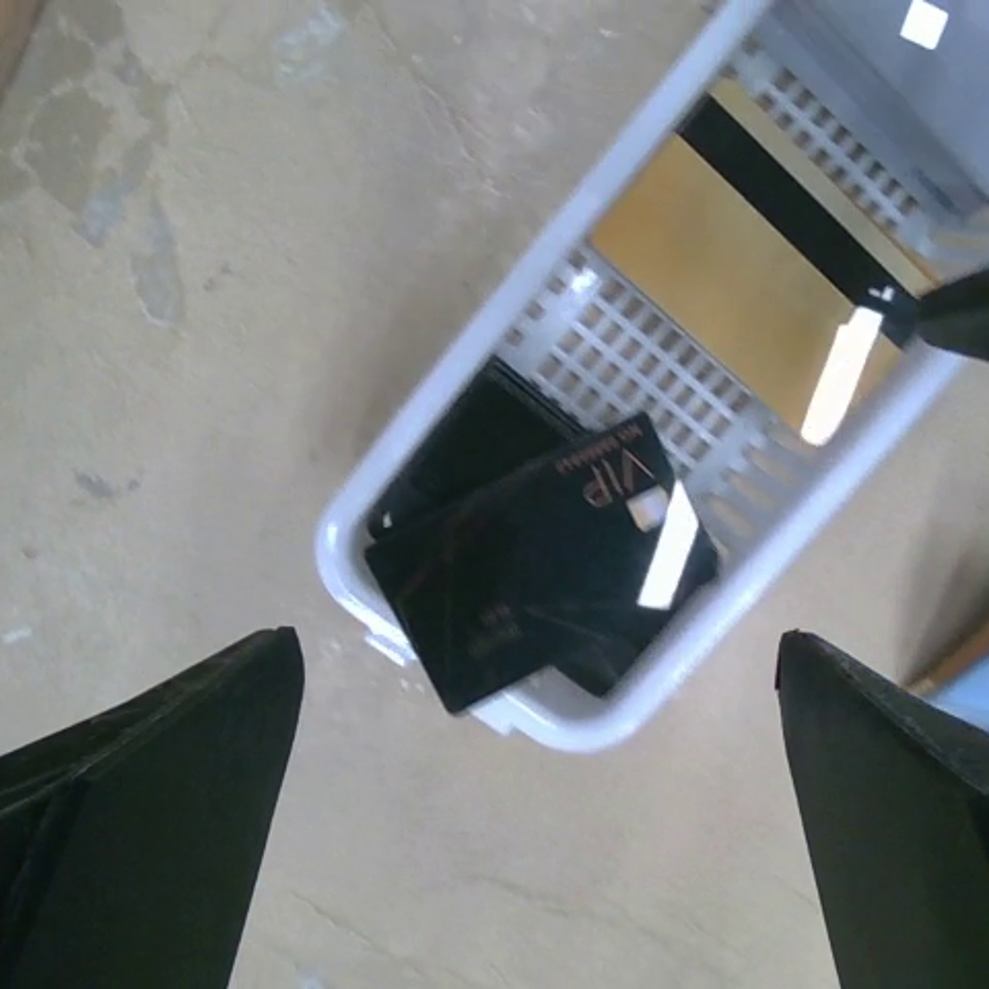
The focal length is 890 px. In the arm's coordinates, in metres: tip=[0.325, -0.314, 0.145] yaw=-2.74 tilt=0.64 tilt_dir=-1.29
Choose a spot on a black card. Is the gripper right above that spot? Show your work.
Black card: at (540, 577)
Going straight down, the gripper lands at: (518, 522)
Offset right in the image ≈ 0.006 m
Offset up in the image ≈ -0.016 m
Image right, in the arm's axes = (cos(yaw), sin(yaw)) = (cos(-2.74), sin(-2.74)) = (-0.920, -0.391)
Image up, in the arm's axes = (-sin(yaw), cos(yaw)) = (0.391, -0.920)
Move = offset right · image right + offset up · image up = 0.006 · (-0.920, -0.391) + (-0.016) · (0.391, -0.920) = (-0.012, 0.012) m
Target = tip + move = (0.325, -0.314) + (-0.012, 0.012) = (0.313, -0.302) m
Distance to move = √((-0.012)² + 0.012²) = 0.017 m
Lined up (within 0.02 m)? 0.017 < 0.02, so yes
